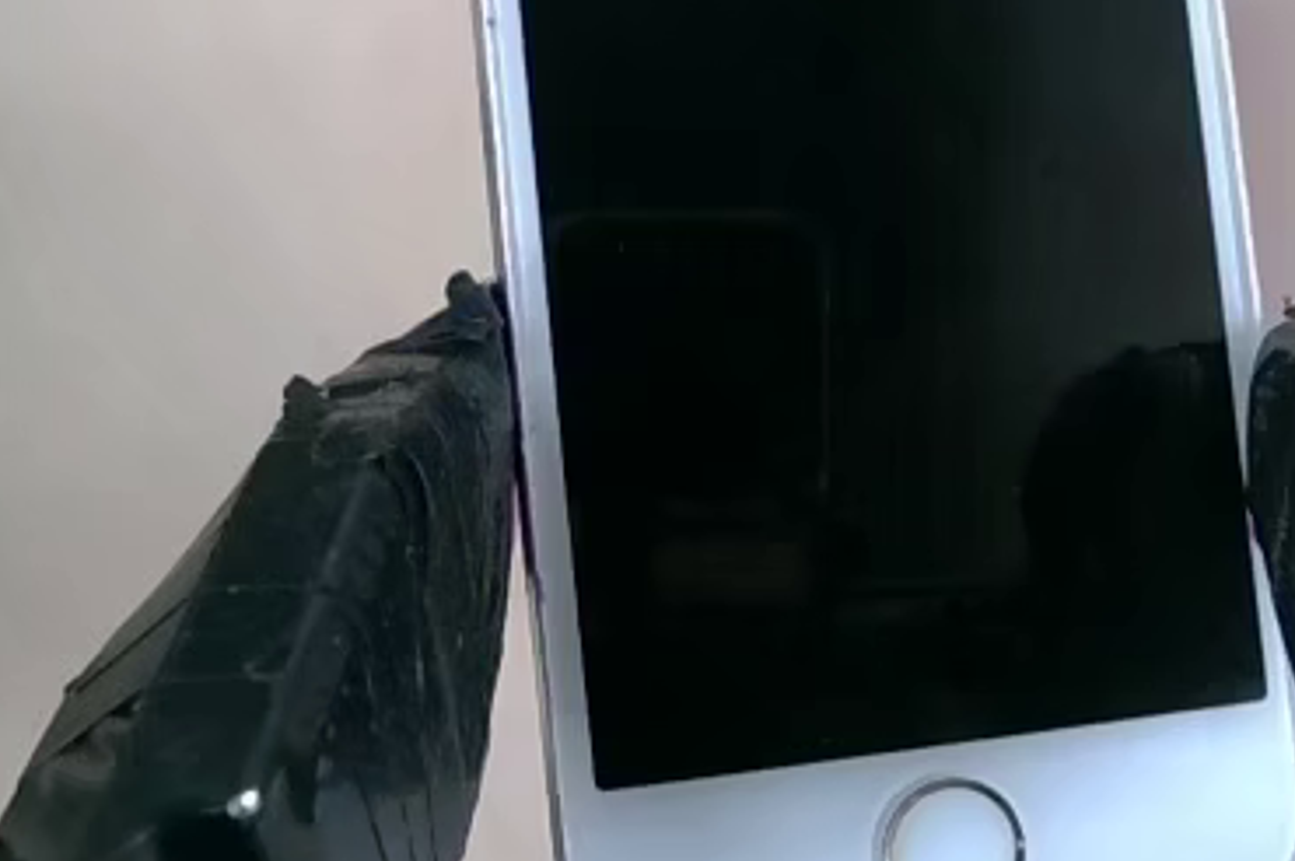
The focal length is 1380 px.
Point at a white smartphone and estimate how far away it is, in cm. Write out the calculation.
Position in the image: (880, 278)
Opposite edges: (500, 220), (1238, 144)
Size in pixels = √((1238 - 500)² + (220 - 144)²) = 742 px
Real size ≈ 5.5 cm
Distance = focal length × real size / size in pixels = 1380 × 5.5 / 742 = 10.2 cm
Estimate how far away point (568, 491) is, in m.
0.097
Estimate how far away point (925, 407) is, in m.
0.098
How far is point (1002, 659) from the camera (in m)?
0.097
